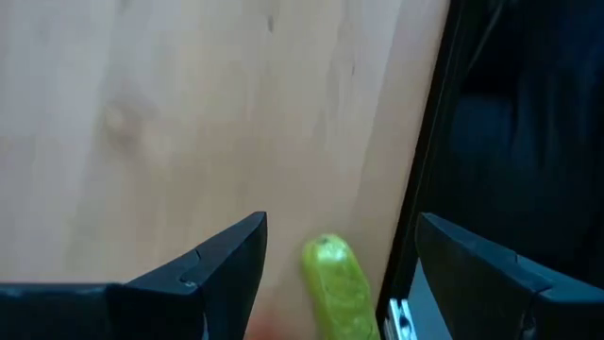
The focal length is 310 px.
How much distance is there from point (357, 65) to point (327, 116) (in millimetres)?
48

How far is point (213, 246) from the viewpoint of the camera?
0.077m

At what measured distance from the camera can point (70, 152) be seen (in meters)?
0.187

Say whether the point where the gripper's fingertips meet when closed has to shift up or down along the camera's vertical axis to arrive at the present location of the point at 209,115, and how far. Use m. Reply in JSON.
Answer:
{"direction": "up", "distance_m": 0.059}

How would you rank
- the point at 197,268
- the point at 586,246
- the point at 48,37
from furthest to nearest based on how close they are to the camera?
the point at 586,246 > the point at 48,37 > the point at 197,268

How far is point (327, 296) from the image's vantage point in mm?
216

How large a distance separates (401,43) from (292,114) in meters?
0.113

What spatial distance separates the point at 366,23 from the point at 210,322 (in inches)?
9.45

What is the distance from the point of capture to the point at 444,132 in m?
0.277

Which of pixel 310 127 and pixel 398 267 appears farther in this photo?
pixel 398 267

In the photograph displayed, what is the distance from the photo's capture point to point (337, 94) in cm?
24.1

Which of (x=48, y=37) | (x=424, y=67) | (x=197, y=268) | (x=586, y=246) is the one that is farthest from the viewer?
(x=586, y=246)

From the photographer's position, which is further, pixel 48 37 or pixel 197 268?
pixel 48 37

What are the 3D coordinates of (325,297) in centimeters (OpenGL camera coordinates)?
(1.5, -8.8, -21.6)

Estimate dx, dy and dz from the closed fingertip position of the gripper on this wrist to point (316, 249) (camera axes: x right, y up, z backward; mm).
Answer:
(-1, -38, -118)

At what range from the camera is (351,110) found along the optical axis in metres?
0.247

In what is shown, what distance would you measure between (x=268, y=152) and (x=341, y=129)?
0.204ft

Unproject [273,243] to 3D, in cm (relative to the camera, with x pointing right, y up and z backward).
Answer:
(-2.5, -5.5, -24.0)

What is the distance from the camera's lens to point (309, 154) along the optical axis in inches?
9.44

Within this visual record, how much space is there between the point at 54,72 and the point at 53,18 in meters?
0.030

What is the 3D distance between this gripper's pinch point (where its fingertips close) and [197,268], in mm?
55

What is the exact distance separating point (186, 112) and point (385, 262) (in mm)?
210

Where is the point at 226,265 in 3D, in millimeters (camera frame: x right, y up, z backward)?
(-19, -22, -74)

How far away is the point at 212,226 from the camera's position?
223 millimetres

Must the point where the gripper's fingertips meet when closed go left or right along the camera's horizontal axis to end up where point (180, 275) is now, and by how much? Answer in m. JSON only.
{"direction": "left", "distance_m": 0.036}

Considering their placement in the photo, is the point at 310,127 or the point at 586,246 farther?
the point at 586,246

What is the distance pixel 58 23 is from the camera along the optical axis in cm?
17.6
